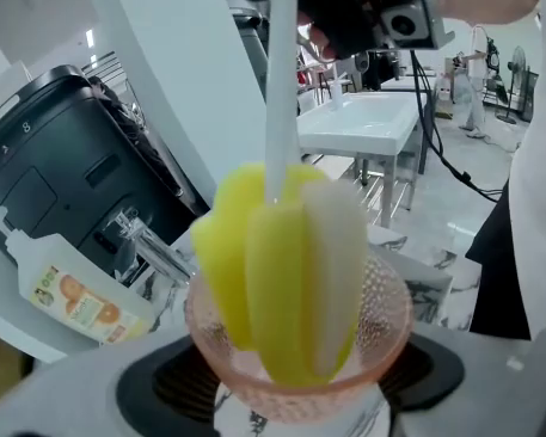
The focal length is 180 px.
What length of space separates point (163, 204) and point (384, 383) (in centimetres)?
71.5

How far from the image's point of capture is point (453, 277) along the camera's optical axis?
127mm

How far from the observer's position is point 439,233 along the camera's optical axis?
91.6 centimetres

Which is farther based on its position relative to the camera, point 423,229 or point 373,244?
point 423,229

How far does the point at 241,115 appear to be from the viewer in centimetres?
38.8

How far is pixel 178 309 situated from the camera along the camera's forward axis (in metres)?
0.283

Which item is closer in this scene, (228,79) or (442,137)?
(228,79)

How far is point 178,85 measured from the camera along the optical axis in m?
0.279

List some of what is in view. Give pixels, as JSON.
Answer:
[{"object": "brush", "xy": [286, 277]}, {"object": "pink cup", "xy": [379, 319]}]

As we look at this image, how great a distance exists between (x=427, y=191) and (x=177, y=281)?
5.669 ft

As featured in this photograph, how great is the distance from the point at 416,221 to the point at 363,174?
541 millimetres

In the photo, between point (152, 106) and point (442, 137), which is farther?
point (442, 137)

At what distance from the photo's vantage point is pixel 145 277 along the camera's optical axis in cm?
31.2

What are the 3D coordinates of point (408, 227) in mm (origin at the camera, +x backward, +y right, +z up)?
(-1050, 928, -48)

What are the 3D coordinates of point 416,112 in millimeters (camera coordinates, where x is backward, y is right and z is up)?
(-517, 530, 417)

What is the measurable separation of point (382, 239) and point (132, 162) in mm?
694

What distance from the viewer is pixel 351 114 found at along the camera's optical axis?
674 millimetres

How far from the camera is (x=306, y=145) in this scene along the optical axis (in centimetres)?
60.4
